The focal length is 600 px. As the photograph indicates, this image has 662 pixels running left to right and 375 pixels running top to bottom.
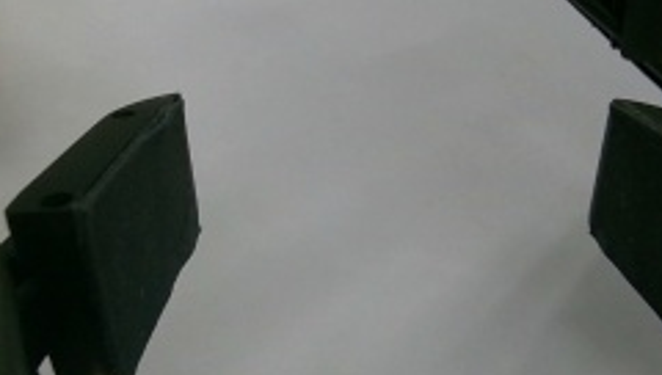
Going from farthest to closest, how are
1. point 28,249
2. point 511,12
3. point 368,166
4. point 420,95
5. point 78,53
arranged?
point 511,12, point 420,95, point 368,166, point 78,53, point 28,249

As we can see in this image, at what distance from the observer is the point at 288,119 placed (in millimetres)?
290

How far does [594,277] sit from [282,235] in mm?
172

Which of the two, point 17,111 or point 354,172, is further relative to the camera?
point 354,172

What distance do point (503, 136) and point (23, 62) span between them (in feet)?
0.82

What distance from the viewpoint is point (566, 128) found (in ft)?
1.25

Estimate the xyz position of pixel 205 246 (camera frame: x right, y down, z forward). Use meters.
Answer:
(-0.048, 0.023, 0.232)

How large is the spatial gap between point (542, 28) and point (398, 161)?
22.3 cm

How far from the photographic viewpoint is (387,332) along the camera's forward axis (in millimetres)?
240

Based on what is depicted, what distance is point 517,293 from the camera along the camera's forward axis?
0.28 m

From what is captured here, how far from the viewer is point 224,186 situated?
0.25m

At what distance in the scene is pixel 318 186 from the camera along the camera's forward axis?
272mm

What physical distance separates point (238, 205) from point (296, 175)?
34mm

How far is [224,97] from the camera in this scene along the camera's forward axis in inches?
11.09

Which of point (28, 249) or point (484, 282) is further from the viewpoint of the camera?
point (484, 282)

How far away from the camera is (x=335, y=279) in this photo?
245mm

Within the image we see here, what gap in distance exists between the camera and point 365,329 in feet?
0.78

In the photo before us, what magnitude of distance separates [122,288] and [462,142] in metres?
0.27

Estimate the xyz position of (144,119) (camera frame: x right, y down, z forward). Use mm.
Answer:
(-29, -11, 97)

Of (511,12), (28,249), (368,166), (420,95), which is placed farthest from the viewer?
(511,12)

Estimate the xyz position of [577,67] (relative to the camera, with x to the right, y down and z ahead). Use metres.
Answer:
(0.185, -0.090, 0.439)

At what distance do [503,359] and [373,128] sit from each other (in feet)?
0.43

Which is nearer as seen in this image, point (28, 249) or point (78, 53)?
point (28, 249)
